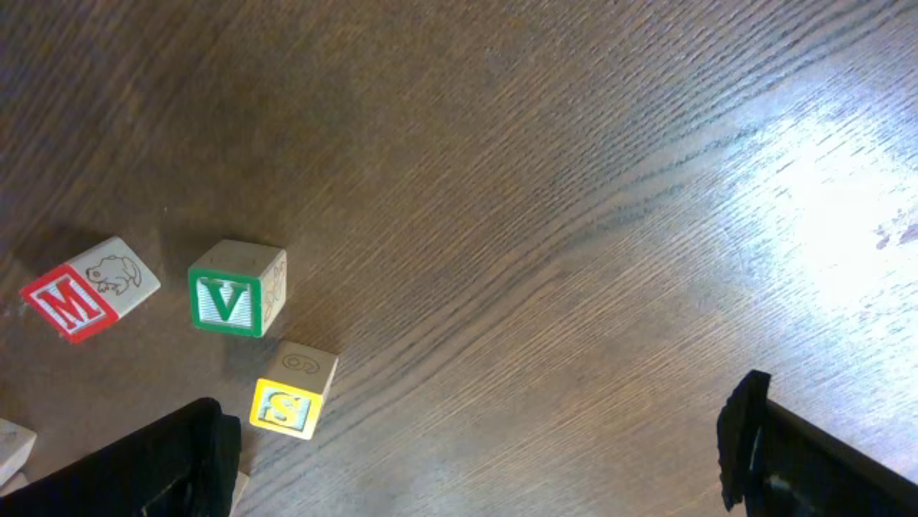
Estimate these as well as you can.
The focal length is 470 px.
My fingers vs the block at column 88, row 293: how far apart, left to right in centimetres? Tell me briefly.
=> Maybe 15.4cm to the left.
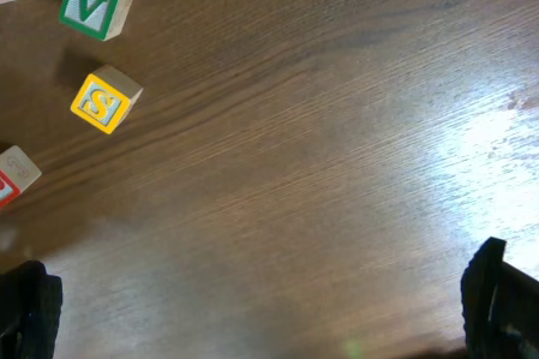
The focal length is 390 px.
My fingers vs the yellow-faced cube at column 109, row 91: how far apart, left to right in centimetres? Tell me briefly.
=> Maybe 8.5cm to the left.
